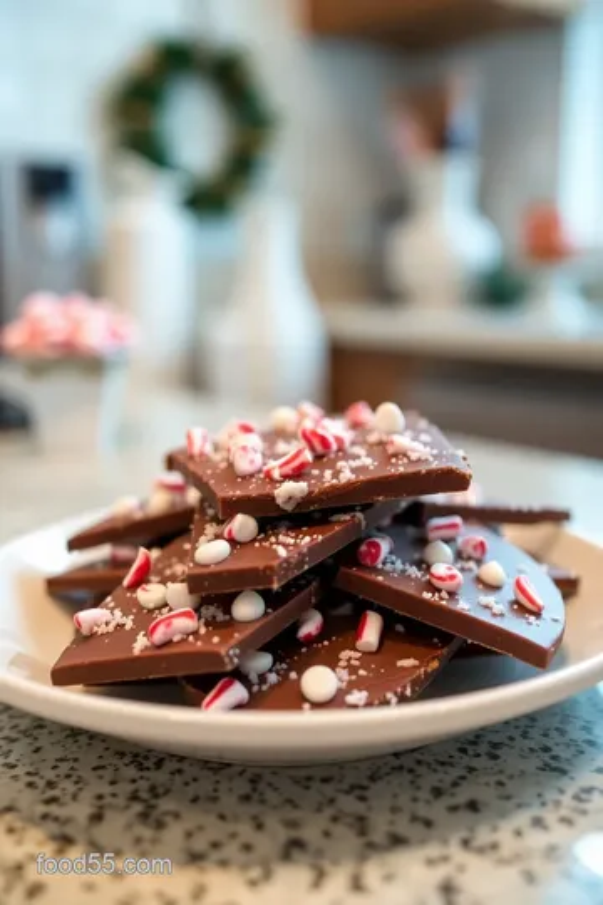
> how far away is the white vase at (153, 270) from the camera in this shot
Roughly 197.1 cm.
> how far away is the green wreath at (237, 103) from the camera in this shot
Roughly 215.7 cm.
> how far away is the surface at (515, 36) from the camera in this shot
Roughly 224.3 cm.
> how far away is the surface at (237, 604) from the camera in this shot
Roughly 82.3 cm.
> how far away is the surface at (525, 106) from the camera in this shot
Roughly 228.6 cm.
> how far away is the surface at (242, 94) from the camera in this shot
Roughly 215.2 cm.
